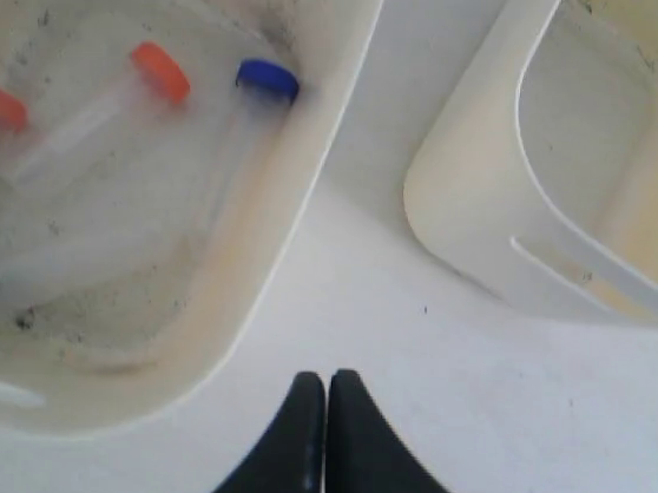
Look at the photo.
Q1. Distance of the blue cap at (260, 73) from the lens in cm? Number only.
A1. 32.4

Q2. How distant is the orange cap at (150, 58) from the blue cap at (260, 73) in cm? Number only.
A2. 6.2

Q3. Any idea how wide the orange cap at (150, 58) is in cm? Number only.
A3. 1.7

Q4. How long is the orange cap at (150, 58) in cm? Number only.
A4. 3.7

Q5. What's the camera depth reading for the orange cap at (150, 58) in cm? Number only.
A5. 32.7

